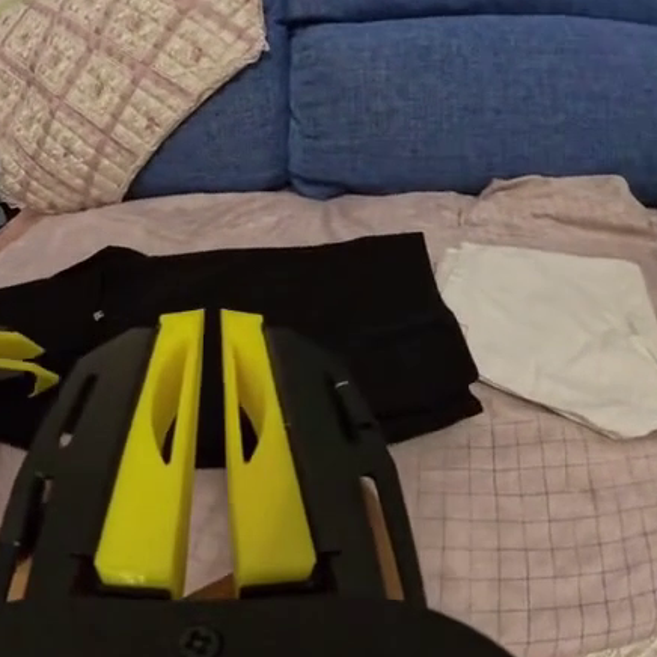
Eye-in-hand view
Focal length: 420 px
[request] I need to know: is the spot at (133, 187) nearer the camera than the white cloth at (567, 333) is?
[reply] no
[request] For my depth test, please say which of the pants at (320, 311) and the spot at (341, 79) is the farther object. Answer in a sentence.
[reply] Of the pants at (320, 311) and the spot at (341, 79), the more remote from the camera is the spot at (341, 79).
[request] Which is further off, the spot at (565, 62) or the spot at (577, 388)? Answer in a sentence.
[reply] Checking the spot at (565, 62) against the spot at (577, 388), the farther from the camera turns out to be the spot at (565, 62).
[request] For this image, determine the depth of the spot at (427, 74). I need it in cm. Answer in a sentence.
[reply] The spot at (427, 74) has a depth from the camera of 89 cm.
[request] Say the depth of the spot at (448, 469). I need it in cm. Answer in a sentence.
[reply] The distance from the camera to the spot at (448, 469) is 42 cm.
[request] Give me the range from the camera to the spot at (496, 467). I need it in cm. Answer in a sentence.
[reply] Measured from the camera, the spot at (496, 467) is 42 cm away.
